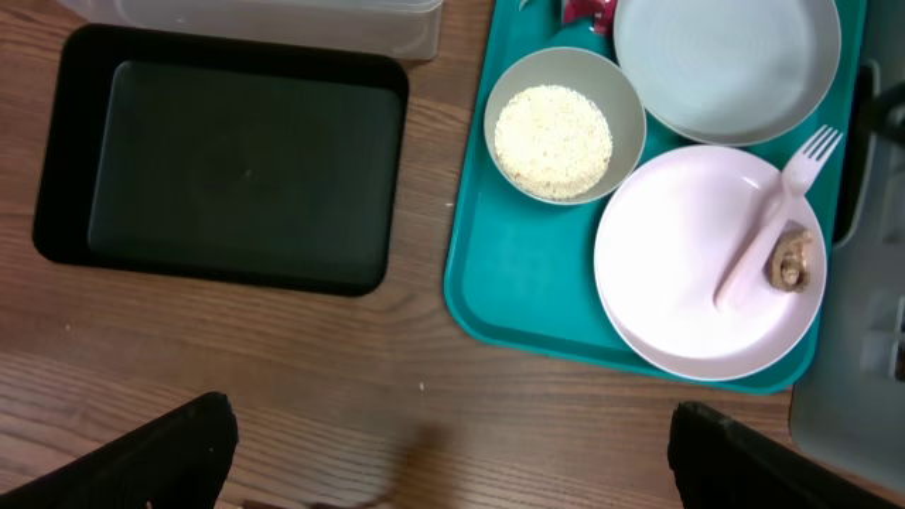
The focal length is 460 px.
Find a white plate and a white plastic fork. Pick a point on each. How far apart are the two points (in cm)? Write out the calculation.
White plate: at (683, 214), depth ≈ 38.0 cm
White plastic fork: at (806, 163), depth ≈ 35.5 cm
Offset in the image plane ≈ 9.2 cm
Depth offset = 38.0 - 35.5 = 2.5 cm
Total distance = √(offset in the image plane² + depth offset²) = √(9.2² + 2.5²) = 9.5 cm
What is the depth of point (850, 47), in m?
0.381
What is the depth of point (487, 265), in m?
0.381
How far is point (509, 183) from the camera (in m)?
0.385
